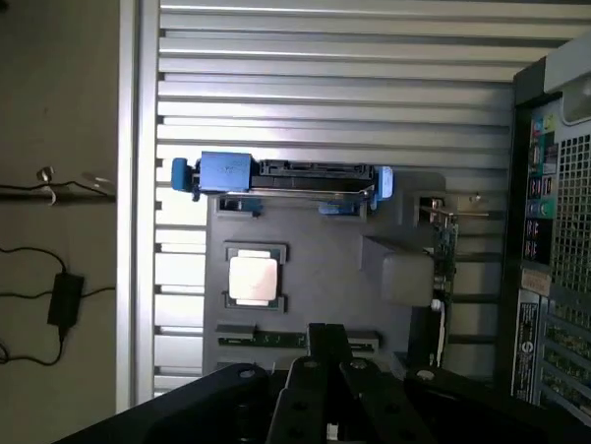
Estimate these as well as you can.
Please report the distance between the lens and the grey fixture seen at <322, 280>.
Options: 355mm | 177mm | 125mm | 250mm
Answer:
355mm
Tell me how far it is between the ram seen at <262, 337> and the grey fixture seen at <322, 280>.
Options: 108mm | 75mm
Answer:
75mm
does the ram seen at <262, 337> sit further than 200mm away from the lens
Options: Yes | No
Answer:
Yes
